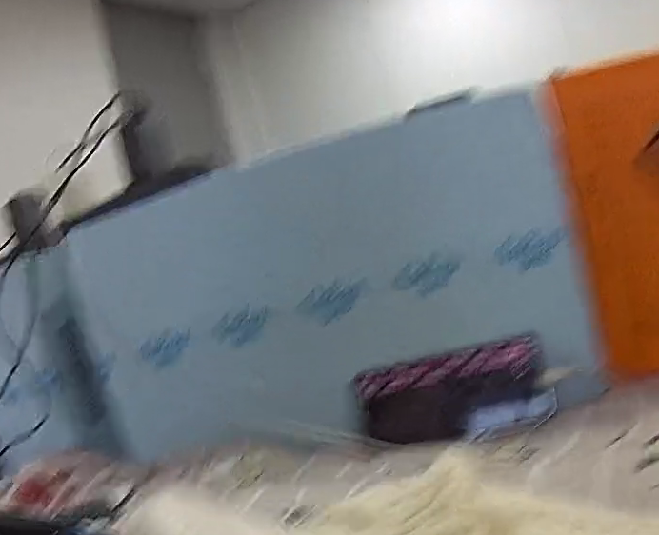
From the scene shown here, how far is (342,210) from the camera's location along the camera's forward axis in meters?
0.629

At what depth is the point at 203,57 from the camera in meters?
4.651

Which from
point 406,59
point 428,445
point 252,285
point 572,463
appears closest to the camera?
point 572,463

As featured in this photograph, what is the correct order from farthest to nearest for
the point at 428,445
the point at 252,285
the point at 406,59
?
the point at 406,59 > the point at 252,285 > the point at 428,445

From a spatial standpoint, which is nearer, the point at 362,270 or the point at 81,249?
the point at 362,270

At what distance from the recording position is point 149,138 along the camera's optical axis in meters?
0.750

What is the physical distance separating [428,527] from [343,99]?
14.229 feet

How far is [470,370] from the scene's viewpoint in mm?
595

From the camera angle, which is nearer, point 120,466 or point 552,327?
point 552,327

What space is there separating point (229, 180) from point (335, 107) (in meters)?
4.009

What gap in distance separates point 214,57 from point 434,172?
4479 millimetres

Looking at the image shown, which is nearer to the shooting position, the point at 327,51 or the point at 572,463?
the point at 572,463

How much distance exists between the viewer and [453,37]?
164.39 inches

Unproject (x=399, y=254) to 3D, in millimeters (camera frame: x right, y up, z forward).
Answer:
(60, 11, 619)

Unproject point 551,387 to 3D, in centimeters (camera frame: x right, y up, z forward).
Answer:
(18.9, -10.1, 58.0)

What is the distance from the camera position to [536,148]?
584mm

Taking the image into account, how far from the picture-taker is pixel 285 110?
4.694m

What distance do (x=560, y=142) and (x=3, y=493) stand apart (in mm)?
669

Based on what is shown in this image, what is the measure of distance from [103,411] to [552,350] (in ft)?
1.656

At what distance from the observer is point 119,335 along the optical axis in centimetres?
69.8

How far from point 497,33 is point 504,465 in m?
3.997

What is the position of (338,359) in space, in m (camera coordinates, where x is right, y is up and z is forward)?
(0.008, -0.083, 0.640)

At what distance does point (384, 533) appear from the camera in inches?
14.54
